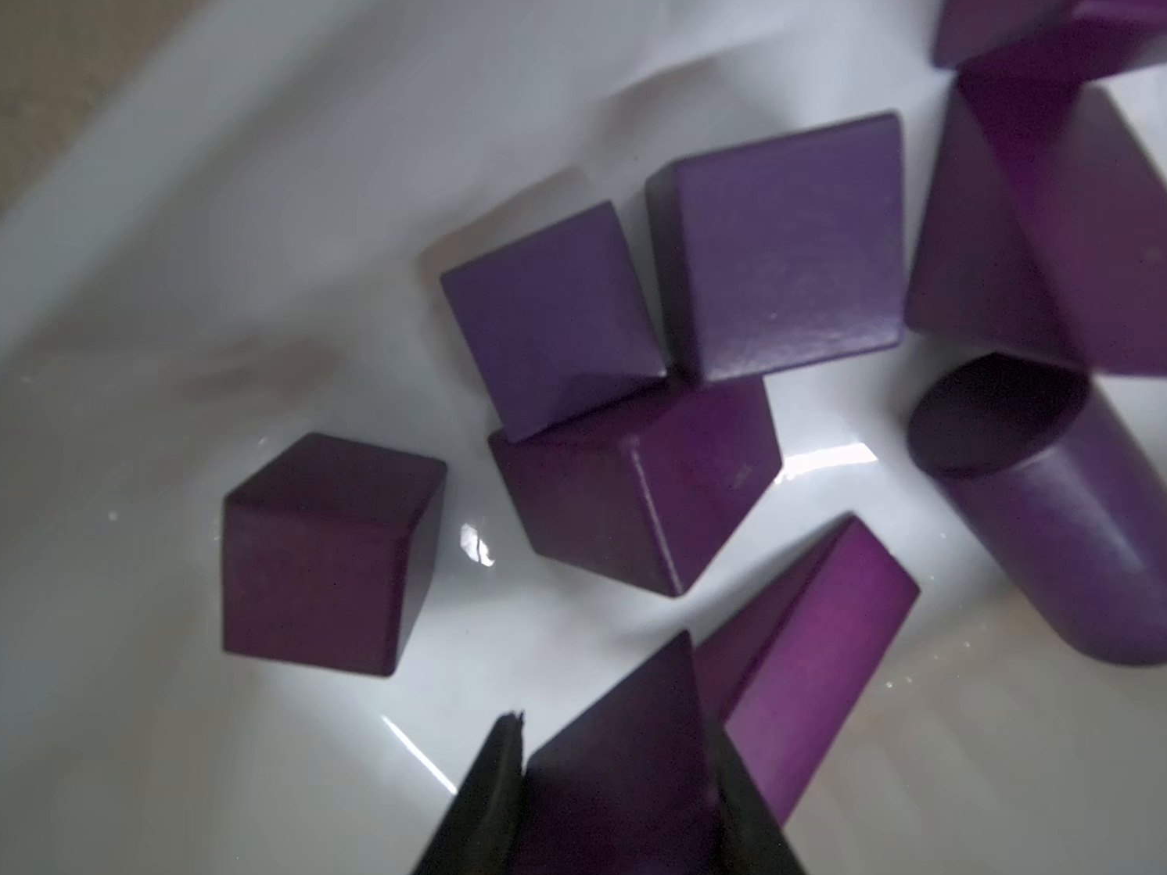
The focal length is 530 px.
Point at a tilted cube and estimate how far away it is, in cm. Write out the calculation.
Pixel: (549, 317)
Opposite edges: (473, 359), (640, 290)
Size in the image = √((640 − 473)² + (359 − 290)²) = 181 px
Physical size ≈ 2.9 cm
Depth = focal length × physical size / size in the image = 530 × 2.9 / 181 = 8.5 cm
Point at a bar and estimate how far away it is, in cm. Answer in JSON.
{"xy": [1101, 16], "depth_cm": 6.5}
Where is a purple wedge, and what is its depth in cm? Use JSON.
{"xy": [809, 659], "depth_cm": 11.4}
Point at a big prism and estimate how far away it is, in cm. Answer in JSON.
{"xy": [1085, 245], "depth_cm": 7.5}
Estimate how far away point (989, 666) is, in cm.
12.4
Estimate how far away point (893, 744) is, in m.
0.126
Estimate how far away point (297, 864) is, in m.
0.105
